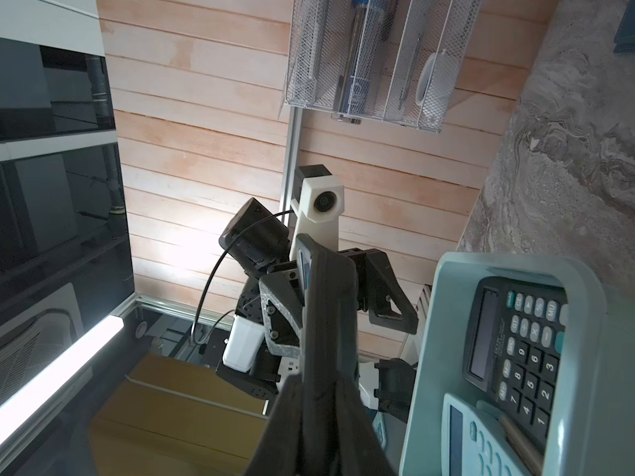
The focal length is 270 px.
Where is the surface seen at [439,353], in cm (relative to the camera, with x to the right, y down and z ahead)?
(15.6, 13.7, 34.9)

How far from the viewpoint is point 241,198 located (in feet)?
2.438

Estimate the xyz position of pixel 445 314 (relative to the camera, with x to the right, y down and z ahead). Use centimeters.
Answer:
(16.3, 9.1, 34.9)

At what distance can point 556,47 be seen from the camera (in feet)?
1.324

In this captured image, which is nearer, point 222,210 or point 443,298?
point 443,298

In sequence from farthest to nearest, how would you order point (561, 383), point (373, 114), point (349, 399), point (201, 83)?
1. point (201, 83)
2. point (373, 114)
3. point (561, 383)
4. point (349, 399)

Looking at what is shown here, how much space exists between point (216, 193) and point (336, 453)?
75.7cm

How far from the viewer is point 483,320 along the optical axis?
0.307m

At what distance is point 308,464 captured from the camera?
0.216 ft

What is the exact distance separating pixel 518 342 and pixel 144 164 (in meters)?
0.882

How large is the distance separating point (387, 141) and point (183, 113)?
1.666 feet

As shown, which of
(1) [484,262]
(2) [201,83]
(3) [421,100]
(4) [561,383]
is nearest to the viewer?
(4) [561,383]

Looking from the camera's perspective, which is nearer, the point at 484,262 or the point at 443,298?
the point at 484,262

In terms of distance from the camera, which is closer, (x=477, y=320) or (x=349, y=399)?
(x=349, y=399)

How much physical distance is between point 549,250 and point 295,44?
0.487 meters

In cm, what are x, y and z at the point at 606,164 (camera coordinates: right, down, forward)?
(32.1, -7.6, 29.7)

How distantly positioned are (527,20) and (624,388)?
2.013ft

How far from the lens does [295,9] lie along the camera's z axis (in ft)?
1.450

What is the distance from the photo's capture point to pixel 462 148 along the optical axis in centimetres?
61.0

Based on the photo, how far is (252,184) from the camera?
28.41 inches

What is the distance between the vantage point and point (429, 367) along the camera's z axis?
13.81 inches

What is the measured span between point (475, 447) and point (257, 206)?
1.037 ft

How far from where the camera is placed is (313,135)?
2.159 feet
